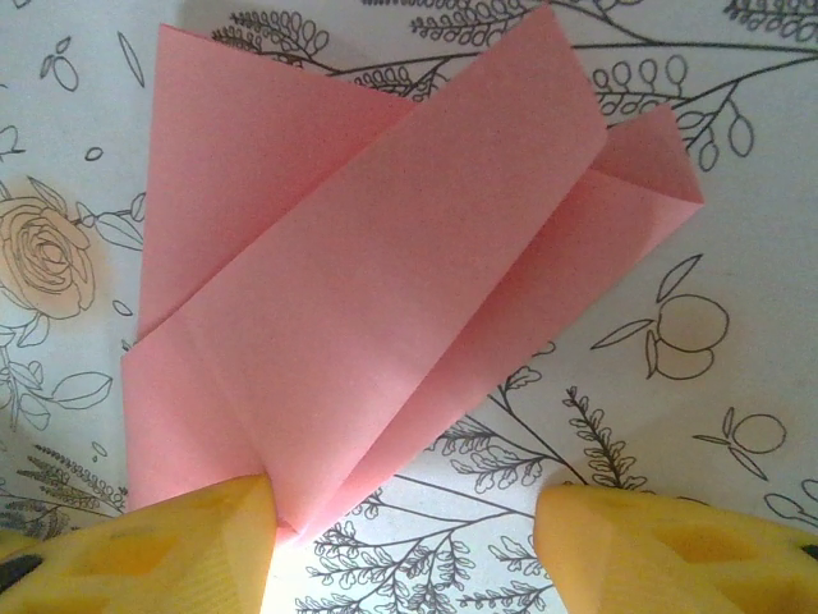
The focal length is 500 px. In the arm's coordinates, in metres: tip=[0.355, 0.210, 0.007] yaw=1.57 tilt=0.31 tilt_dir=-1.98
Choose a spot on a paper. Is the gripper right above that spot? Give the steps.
Paper: at (399, 261)
Spot straight below the gripper: (421, 490)
Error right in the image: about -0.001 m
Error up in the image: about 0.046 m
Image right, in the arm's axes = (cos(yaw), sin(yaw)) = (cos(1.57), sin(1.57)) = (0.001, 1.000)
Image up, in the arm's axes = (-sin(yaw), cos(yaw)) = (-1.000, 0.001)
Move = error right * image right + error up * image up = -0.001 * (0.001, 1.000) + 0.046 * (-1.000, 0.001) = (-0.046, -0.001) m
New position = tip + move = (0.355, 0.210) + (-0.046, -0.001) = (0.309, 0.209) m
Distance to move = sqrt((-0.046)^2 + (-0.001)^2) = 0.046 m
Lined up (within 0.02 m)? 0.046 >= 0.02, so no
